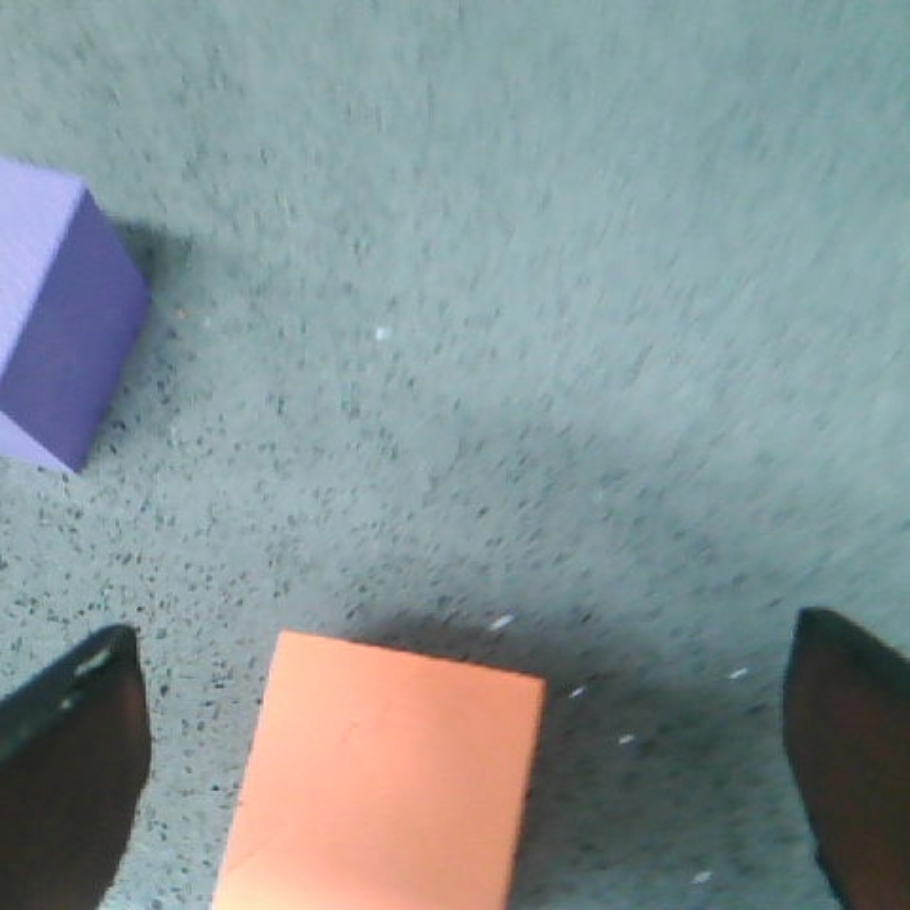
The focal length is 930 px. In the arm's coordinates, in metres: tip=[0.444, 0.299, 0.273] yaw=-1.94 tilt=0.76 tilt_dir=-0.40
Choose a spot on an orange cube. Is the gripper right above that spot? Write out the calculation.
Orange cube: at (391, 757)
Where the gripper would land: (476, 749)
Error right in the image ≈ -0.018 m
Error up in the image ≈ -0.001 m
Image right, in the arm's axes = (cos(yaw), sin(yaw)) = (cos(-1.94), sin(-1.94)) = (-0.361, -0.933)
Image up, in the arm's axes = (-sin(yaw), cos(yaw)) = (0.933, -0.361)
Move = error right × image right + error up × image up = -0.018 × (-0.361, -0.933) + (-0.001) × (0.933, -0.361) = (0.006, 0.017) m
New position = tip + move = (0.444, 0.299) + (0.006, 0.017) = (0.450, 0.316) m
Length of the move = √(0.006² + 0.017²) = 0.018 m
Lined up (within 0.02 m)? 0.018 < 0.02, so yes
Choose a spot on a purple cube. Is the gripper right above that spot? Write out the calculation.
Purple cube: at (4, 292)
Where the gripper would land: (476, 749)
Error right in the image ≈ -0.110 m
Error up in the image ≈ 0.104 m
Image right, in the arm's axes = (cos(yaw), sin(yaw)) = (cos(-1.94), sin(-1.94)) = (-0.361, -0.933)
Image up, in the arm's axes = (-sin(yaw), cos(yaw)) = (0.933, -0.361)
Move = error right × image right + error up × image up = -0.110 × (-0.361, -0.933) + 0.104 × (0.933, -0.361) = (0.137, 0.065) m
New position = tip + move = (0.444, 0.299) + (0.137, 0.065) = (0.581, 0.364) m
Length of the move = √(0.137² + 0.065²) = 0.152 m
Lined up (within 0.02 m)? 0.152 ≥ 0.02, so no
